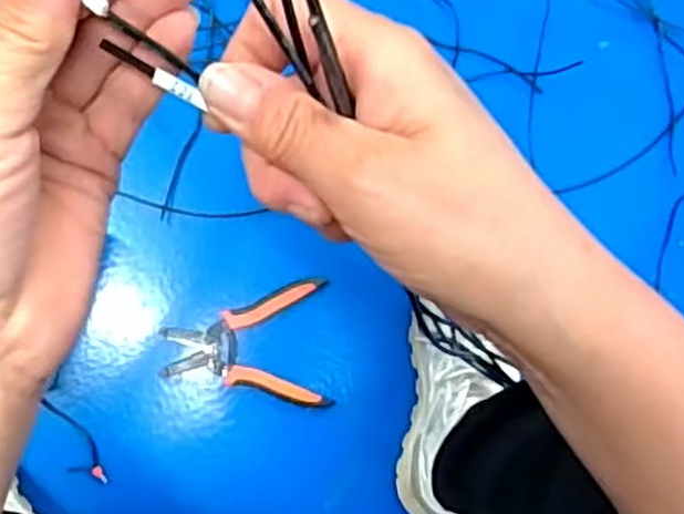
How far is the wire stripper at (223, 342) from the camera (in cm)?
76.2
